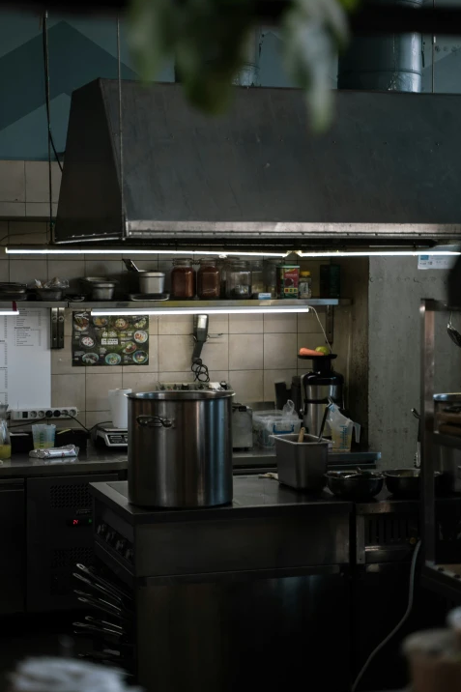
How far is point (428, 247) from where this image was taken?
440 cm

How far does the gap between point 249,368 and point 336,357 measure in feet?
1.93

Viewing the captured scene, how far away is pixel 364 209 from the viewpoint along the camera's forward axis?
3740 millimetres

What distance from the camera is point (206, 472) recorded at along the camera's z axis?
11.7ft

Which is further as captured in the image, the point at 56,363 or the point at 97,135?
the point at 56,363

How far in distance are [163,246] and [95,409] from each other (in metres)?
2.26

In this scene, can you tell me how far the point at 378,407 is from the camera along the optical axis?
233 inches

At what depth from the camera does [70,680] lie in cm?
112

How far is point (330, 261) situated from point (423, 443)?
11.3ft

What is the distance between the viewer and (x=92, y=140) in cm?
377

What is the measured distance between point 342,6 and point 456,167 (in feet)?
11.4

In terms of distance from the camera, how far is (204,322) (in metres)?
6.13

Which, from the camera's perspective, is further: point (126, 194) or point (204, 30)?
point (126, 194)

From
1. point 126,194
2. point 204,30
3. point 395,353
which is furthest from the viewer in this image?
point 395,353

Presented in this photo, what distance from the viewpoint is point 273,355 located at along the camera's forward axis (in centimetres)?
638

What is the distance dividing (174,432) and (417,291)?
114 inches

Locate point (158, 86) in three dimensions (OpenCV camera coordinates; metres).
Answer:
(-0.29, -1.04, 3.76)

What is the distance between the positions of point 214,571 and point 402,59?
8.05ft

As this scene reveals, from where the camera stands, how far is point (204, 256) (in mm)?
6196

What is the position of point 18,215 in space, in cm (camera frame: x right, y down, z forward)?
(-122, -76, 544)

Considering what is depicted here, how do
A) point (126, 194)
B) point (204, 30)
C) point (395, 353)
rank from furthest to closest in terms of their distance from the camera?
1. point (395, 353)
2. point (126, 194)
3. point (204, 30)

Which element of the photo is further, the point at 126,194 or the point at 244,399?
the point at 244,399

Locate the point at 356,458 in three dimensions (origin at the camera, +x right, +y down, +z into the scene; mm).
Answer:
(755, 677, 5674)
